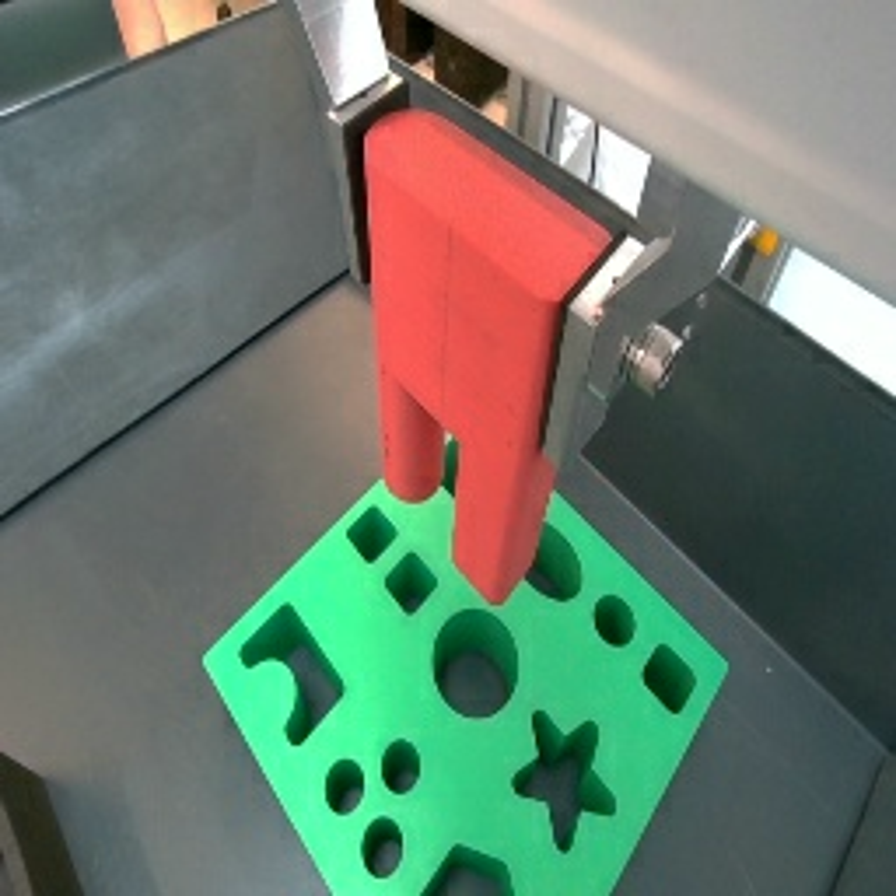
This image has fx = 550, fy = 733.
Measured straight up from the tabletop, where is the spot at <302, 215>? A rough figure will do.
Approximately 4cm.

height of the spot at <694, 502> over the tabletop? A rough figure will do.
Approximately 3cm.

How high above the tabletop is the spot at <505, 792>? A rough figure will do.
Approximately 5cm.

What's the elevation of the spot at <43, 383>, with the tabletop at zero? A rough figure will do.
Approximately 4cm.

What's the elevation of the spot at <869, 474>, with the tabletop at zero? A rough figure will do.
Approximately 11cm.

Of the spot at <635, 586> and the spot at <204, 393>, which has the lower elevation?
The spot at <204, 393>.

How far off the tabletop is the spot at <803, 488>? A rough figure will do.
Approximately 8cm.

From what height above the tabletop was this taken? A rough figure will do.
Approximately 37cm.

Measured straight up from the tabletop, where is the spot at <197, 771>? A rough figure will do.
Approximately 0cm.

